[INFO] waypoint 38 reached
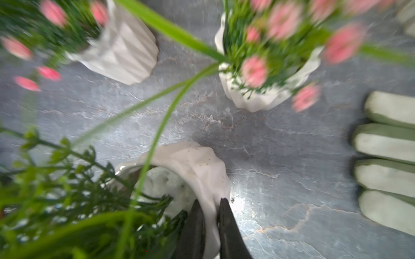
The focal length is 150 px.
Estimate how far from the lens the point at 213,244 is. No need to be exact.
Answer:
3 inches
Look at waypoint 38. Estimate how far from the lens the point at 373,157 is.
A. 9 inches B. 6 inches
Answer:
B.
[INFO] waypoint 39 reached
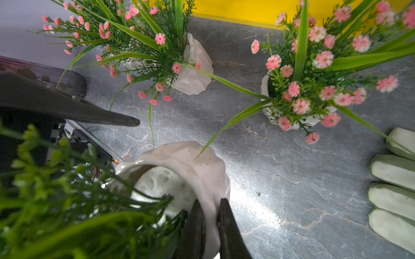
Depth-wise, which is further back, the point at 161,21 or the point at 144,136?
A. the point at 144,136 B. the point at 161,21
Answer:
A.
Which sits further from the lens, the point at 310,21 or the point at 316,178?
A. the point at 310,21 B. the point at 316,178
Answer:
B.
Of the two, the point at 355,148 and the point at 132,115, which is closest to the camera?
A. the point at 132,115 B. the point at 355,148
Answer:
B.
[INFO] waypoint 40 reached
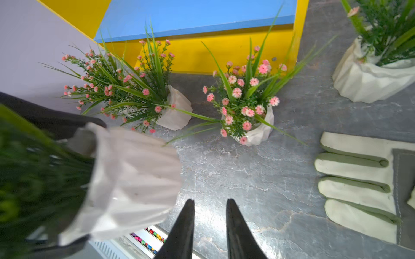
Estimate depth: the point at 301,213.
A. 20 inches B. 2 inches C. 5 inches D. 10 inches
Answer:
D.
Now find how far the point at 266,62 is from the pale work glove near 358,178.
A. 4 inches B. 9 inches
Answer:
B.
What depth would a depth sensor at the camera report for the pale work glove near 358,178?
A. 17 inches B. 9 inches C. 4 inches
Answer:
B.
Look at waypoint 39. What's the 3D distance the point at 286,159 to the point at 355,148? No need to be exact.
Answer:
4 inches
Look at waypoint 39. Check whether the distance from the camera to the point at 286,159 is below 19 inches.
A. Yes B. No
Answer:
A.
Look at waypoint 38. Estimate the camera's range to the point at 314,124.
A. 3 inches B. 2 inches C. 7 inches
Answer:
C.
